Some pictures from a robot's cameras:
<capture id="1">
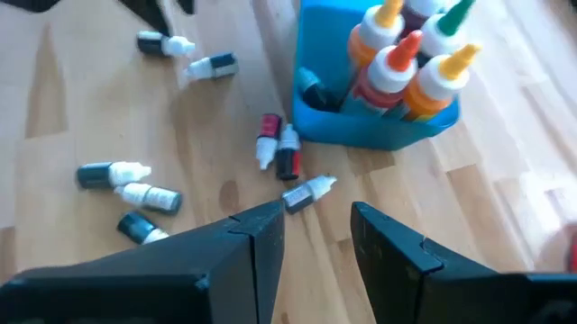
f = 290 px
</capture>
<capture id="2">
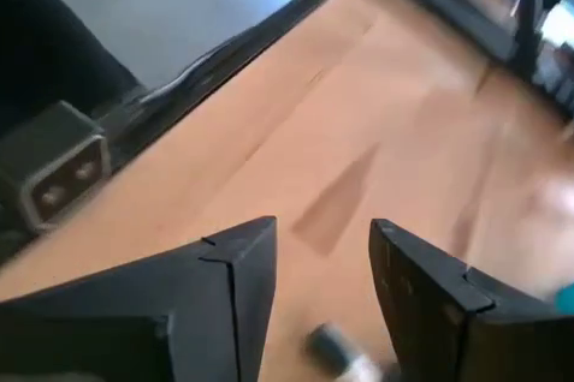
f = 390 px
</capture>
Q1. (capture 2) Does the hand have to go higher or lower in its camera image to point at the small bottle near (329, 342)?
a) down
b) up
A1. a)

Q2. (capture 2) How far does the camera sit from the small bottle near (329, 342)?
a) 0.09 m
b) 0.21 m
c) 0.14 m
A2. b)

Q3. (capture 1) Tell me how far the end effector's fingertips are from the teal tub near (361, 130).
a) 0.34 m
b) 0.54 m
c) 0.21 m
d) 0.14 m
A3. d)

